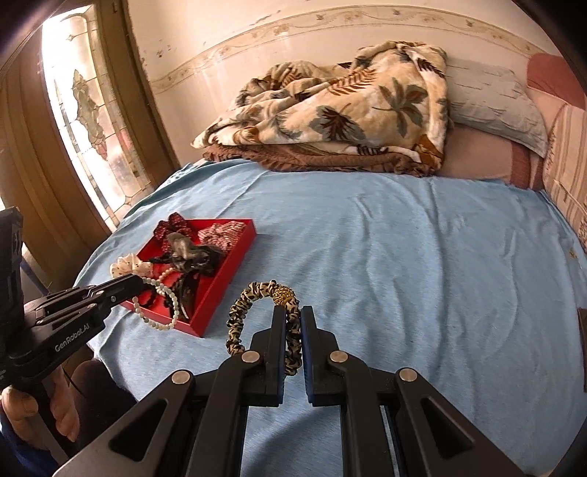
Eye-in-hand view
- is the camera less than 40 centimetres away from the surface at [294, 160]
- no
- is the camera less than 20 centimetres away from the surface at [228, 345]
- yes
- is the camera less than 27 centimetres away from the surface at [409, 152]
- no
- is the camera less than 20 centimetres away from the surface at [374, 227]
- no
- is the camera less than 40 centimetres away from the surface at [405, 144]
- no
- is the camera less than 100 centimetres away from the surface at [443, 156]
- yes
